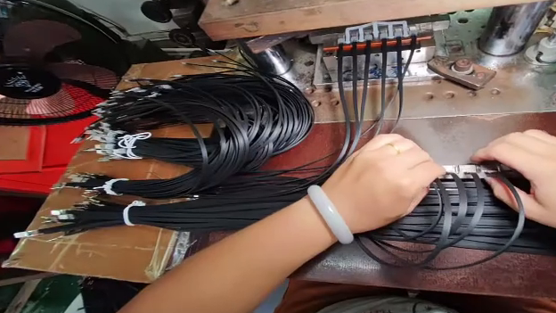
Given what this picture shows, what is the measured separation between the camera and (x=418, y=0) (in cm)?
15.3

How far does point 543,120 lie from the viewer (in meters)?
0.252

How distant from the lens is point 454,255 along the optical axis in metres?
0.243

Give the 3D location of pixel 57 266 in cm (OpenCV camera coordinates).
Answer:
(-25.4, 17.0, 40.6)

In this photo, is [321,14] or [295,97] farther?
[295,97]

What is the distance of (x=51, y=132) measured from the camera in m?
0.929

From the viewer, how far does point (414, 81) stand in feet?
1.085

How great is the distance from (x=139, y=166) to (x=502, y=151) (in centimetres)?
43.6

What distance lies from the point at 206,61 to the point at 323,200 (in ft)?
1.261

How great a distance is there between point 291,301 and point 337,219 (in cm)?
33.1

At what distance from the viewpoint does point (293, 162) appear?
0.344m

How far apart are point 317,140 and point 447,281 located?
9.05 inches

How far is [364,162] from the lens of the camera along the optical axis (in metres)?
0.217

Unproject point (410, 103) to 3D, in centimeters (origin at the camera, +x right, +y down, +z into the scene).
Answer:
(16.8, -8.8, 32.3)

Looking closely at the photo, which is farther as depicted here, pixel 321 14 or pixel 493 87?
pixel 493 87

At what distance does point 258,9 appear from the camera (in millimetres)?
196

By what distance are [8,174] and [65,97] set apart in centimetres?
40.0

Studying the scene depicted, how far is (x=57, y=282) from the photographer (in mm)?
1602

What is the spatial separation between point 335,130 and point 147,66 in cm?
39.3

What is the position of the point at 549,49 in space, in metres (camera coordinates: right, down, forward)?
(0.312, -0.162, 0.257)
